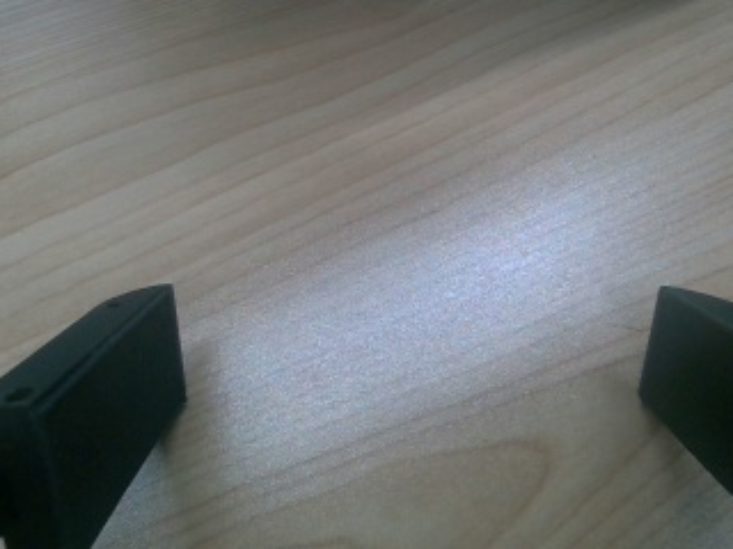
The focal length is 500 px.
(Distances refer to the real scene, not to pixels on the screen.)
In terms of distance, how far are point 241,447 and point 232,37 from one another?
0.145 m

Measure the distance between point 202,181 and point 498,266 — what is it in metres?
0.091

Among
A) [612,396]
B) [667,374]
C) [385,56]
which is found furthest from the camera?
[385,56]

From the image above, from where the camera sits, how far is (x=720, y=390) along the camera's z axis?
7.3 centimetres

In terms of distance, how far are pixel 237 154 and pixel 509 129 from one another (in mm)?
86

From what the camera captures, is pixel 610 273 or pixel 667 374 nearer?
pixel 667 374

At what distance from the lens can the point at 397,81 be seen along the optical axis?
0.169m

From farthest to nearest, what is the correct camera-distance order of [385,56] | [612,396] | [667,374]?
1. [385,56]
2. [612,396]
3. [667,374]

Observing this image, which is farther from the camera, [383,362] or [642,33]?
[642,33]

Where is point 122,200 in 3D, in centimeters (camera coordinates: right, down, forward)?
(-7.3, -2.2, 14.9)

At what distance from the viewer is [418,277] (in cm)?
13.4

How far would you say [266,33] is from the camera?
0.183 metres

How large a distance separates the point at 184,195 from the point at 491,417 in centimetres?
10.6

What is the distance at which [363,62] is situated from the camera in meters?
0.174

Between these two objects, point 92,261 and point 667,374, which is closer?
point 667,374

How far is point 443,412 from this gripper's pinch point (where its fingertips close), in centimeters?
2.7

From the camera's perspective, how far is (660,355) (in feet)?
0.287

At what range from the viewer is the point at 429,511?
0.353 ft

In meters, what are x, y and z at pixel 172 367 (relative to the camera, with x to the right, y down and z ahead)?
(-0.037, 0.018, 0.095)

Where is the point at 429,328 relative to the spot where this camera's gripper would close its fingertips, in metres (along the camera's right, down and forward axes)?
(0.006, 0.006, 0.014)

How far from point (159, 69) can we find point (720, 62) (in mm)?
195

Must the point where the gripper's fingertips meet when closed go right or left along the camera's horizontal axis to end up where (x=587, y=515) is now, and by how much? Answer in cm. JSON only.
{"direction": "right", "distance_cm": 3.7}

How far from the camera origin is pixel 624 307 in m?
0.128

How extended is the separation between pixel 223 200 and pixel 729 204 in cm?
14.7

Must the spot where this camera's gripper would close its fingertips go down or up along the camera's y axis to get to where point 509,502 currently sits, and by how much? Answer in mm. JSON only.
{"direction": "down", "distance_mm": 42}

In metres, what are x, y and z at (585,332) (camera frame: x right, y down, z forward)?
(0.055, 0.015, 0.125)

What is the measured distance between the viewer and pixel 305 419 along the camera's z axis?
0.117 metres
